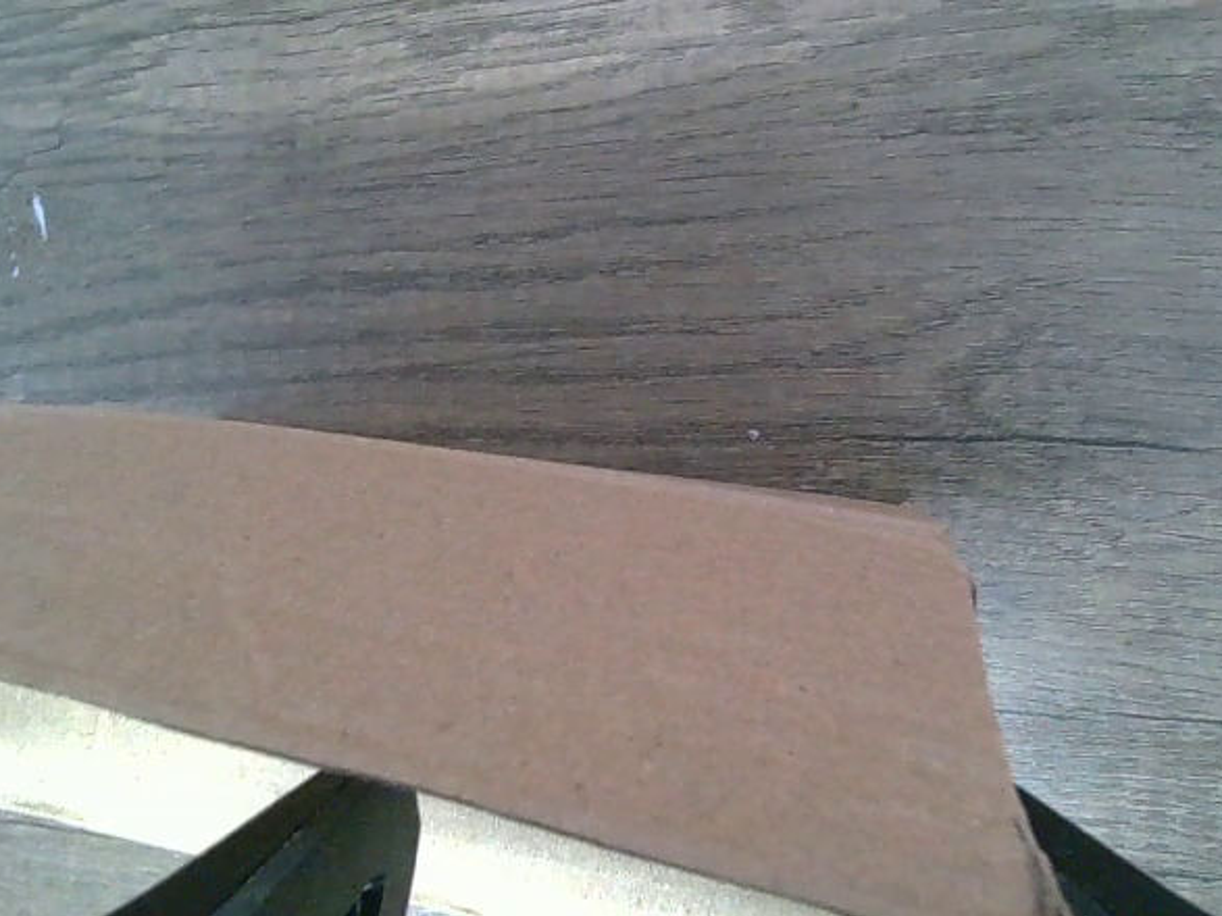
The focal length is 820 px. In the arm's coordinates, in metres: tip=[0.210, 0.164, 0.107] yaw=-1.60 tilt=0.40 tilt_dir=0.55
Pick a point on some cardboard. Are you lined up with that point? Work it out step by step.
Cardboard: pixel (721, 681)
Going straight down, the gripper lands at: (752, 604)
Gap right in the picture ≈ 0.007 m (measured parallel to the ground, though from here the point appears left of the landing spot)
Gap up in the picture ≈ 0.015 m (measured parallel to the ground, though from here the point appears below the landing spot)
Picture right, in the arm's axes = (cos(yaw), sin(yaw)) = (cos(-1.60), sin(-1.60)) = (-0.029, -1.000)
Picture up, in the arm's axes = (-sin(yaw), cos(yaw)) = (1.000, -0.029)
Move = gap right · picture right + gap up · picture up = 0.007 · (-0.029, -1.000) + 0.015 · (1.000, -0.029) = (0.015, -0.007) m
Target = tip + move = (0.210, 0.164) + (0.015, -0.007) = (0.225, 0.157) m
Distance to move = √(0.015² + (-0.007)²) = 0.017 m
Lined up (within 0.02 m)? 0.017 < 0.02, so yes
